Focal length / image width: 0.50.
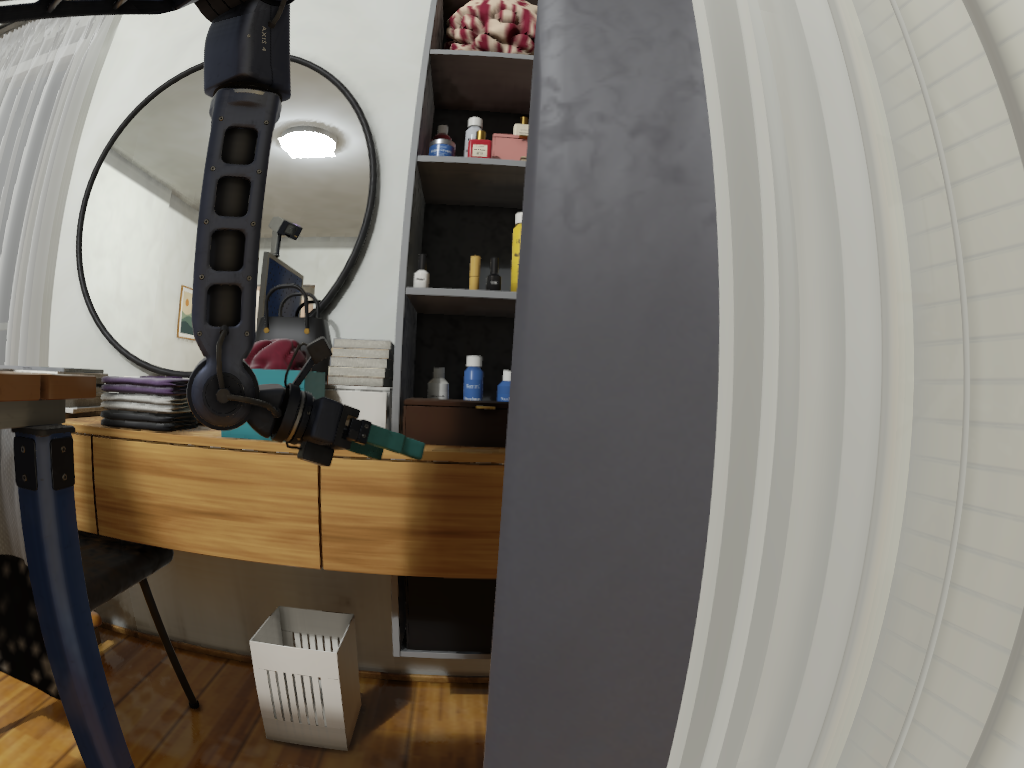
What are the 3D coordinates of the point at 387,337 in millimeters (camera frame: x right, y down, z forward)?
(-318, -119, 1279)

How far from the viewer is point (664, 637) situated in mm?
325

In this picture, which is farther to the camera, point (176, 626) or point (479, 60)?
point (176, 626)

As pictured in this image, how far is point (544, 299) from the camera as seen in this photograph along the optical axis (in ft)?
1.23

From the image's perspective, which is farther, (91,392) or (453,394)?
(453,394)

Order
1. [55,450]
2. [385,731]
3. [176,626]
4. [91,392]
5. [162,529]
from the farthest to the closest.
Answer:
[176,626]
[385,731]
[162,529]
[91,392]
[55,450]

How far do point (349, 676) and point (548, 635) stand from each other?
2.995 feet

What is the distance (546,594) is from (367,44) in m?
1.56

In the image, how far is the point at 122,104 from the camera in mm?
1188

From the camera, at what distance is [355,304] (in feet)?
4.17

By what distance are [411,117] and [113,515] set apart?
4.088 feet

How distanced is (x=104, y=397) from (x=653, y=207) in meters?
1.06

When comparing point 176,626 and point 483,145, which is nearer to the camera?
point 483,145

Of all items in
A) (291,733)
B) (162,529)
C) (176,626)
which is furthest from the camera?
(176,626)

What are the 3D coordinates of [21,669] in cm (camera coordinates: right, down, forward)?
(-87.2, 50.7, 50.4)

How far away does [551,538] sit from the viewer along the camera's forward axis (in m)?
0.36

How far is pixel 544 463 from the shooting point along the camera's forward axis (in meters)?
0.37

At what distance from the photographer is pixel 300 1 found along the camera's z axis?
4.094 ft

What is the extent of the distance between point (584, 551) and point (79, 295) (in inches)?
65.96

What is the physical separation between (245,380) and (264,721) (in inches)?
36.42

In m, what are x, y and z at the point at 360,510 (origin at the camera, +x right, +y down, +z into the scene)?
(-0.268, 0.224, 0.860)

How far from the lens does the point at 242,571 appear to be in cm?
123.5

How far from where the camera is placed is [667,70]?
351mm
